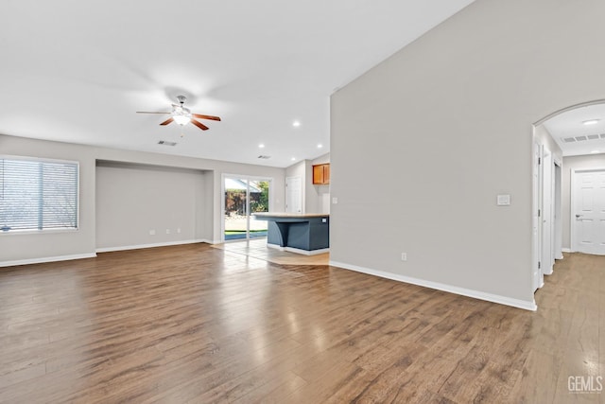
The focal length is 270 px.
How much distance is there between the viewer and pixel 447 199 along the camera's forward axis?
3828mm

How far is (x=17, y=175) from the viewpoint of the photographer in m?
5.33

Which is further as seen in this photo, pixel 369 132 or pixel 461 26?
pixel 369 132

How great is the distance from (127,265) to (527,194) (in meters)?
6.59

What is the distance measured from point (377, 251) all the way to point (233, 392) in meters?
3.34

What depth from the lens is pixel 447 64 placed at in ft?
12.7

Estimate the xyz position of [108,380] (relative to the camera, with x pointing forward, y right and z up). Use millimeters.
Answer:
(1866, -1327, -1220)

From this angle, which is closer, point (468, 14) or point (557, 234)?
point (468, 14)

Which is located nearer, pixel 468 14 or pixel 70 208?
pixel 468 14

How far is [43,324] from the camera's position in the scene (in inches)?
108

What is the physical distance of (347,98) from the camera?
16.7ft

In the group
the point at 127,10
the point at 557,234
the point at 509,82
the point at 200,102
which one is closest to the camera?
the point at 127,10

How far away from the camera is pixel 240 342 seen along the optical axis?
237cm

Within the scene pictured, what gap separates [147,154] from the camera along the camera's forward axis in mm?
6945

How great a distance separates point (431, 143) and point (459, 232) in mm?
1323

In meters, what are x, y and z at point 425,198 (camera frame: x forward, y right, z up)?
(4.04, 1.82, 0.06)

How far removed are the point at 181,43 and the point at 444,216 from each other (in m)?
4.10

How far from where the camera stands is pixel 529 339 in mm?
2475

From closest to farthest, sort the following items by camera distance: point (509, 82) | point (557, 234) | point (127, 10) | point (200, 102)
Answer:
point (127, 10)
point (509, 82)
point (200, 102)
point (557, 234)

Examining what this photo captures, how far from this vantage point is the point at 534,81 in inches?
125

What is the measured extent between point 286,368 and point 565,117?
5036mm

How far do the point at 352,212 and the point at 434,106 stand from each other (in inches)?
84.0

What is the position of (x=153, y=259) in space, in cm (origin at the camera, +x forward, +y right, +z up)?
(591, -322, -125)
